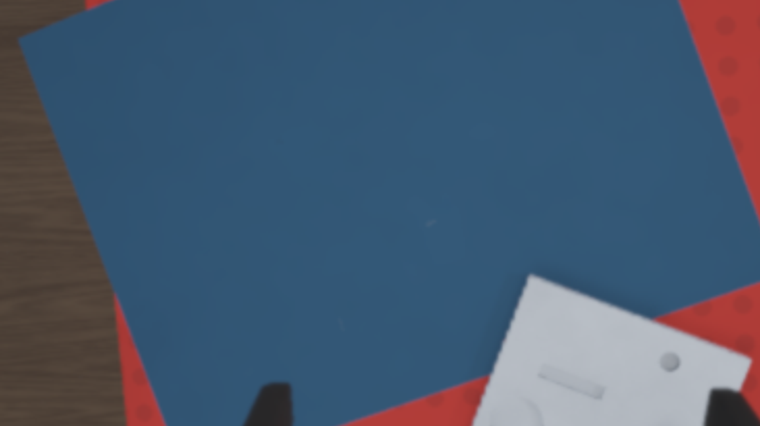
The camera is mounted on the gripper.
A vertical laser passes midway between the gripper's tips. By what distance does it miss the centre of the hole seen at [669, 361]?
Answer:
approx. 106 mm
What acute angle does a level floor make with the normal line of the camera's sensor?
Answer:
approx. 81°
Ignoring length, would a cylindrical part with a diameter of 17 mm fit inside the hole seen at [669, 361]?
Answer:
no
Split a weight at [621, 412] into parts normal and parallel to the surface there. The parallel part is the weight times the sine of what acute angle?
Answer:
approx. 0°
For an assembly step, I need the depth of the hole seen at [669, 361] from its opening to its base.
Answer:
approx. 5 mm
